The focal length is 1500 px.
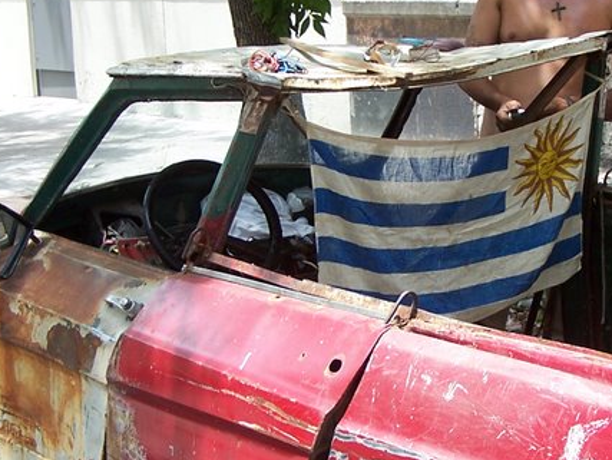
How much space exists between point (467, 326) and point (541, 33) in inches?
87.1

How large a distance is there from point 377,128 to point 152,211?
21.9ft

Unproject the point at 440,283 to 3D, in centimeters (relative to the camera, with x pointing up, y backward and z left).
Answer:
(-14, -383, -34)

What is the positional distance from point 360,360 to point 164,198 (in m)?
1.43

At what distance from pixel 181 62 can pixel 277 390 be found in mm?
1093

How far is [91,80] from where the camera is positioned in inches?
576

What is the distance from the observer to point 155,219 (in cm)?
429

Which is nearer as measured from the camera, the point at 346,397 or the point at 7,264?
the point at 346,397

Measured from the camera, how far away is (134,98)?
3.98 m

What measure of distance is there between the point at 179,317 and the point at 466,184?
2.71 feet

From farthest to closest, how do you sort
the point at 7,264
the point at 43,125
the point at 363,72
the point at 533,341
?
the point at 43,125, the point at 7,264, the point at 363,72, the point at 533,341

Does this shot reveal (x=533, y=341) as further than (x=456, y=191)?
No

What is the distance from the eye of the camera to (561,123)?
12.9ft

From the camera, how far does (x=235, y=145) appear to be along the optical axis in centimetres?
359

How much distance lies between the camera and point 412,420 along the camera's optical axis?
2.93 m

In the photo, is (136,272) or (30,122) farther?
(30,122)

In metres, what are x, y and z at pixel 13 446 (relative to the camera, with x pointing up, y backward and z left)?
(-0.58, -4.11, 0.78)

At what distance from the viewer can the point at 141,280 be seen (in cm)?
377

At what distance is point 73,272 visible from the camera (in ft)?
13.1

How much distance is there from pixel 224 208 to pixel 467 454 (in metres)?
1.06

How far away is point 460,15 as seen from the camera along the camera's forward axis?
1004 centimetres

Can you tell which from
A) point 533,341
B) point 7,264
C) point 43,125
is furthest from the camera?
point 43,125

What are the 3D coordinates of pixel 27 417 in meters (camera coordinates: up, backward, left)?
(-0.49, -4.03, 0.73)
